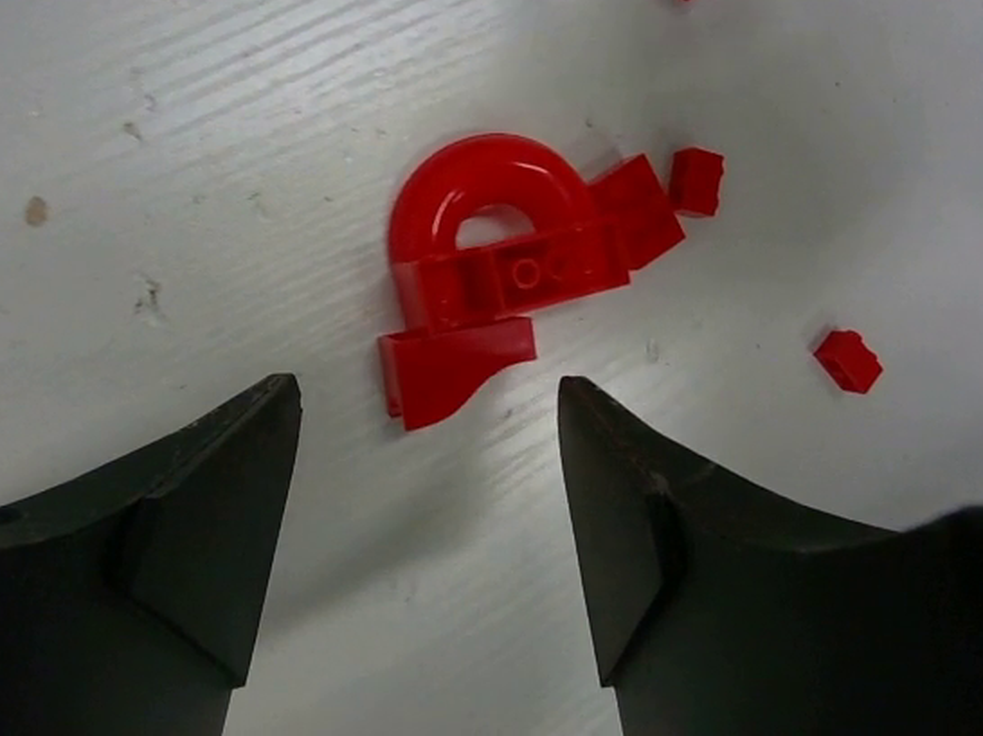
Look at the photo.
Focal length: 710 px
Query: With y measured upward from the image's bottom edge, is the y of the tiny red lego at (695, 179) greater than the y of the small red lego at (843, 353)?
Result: yes
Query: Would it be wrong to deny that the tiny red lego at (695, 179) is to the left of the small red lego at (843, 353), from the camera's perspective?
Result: yes
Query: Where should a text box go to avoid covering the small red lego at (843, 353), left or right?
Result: left
